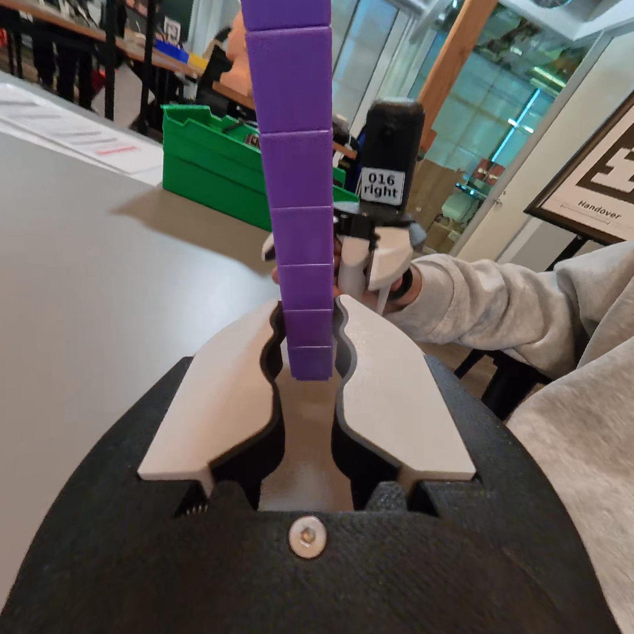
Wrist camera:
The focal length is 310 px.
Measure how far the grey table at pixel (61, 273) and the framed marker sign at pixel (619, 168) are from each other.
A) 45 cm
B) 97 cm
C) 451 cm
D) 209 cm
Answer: B) 97 cm
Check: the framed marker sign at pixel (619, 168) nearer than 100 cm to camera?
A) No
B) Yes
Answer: B) Yes
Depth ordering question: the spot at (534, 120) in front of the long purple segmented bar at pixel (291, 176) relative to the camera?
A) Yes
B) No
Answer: B) No
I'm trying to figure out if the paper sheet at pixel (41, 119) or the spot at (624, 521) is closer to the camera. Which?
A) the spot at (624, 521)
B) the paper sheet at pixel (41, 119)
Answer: A) the spot at (624, 521)
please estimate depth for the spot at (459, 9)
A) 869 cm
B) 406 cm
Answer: B) 406 cm
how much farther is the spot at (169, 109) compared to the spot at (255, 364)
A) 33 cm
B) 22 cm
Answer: A) 33 cm
